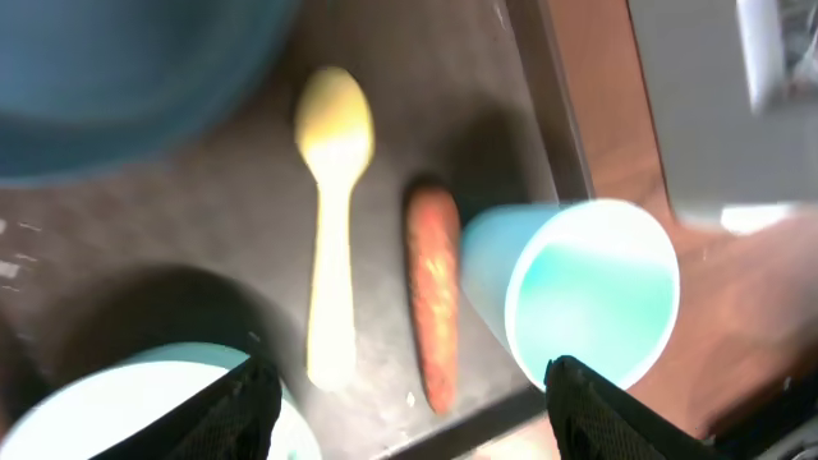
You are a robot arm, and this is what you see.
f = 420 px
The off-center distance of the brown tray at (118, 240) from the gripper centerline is 5.3 inches to the left.
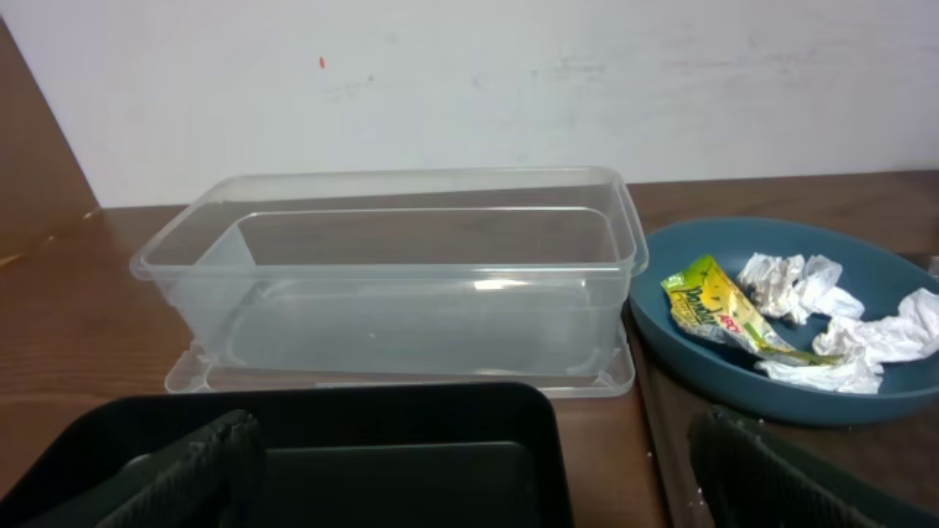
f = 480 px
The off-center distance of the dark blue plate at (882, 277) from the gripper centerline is 11.5 inches to the right.
